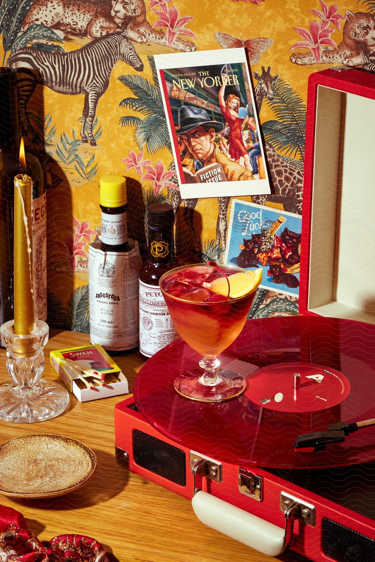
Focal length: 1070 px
(1) Do you know how wide the new yorker magazine cover postcard seen at (212, 123) is in mm? A rough figure will do. Leave out the unit.
Solution: 90
(2) How far does the stemmed coupe glass seen at (206, 328) extend at its longest in mm? A rough figure will do. Leave out the unit.
Solution: 120
(3) How wide does the hand have to open to take the angostura bitters bottle seen at (113, 273) in mm? A rough figure will do. Leave out the unit.
Solution: 51
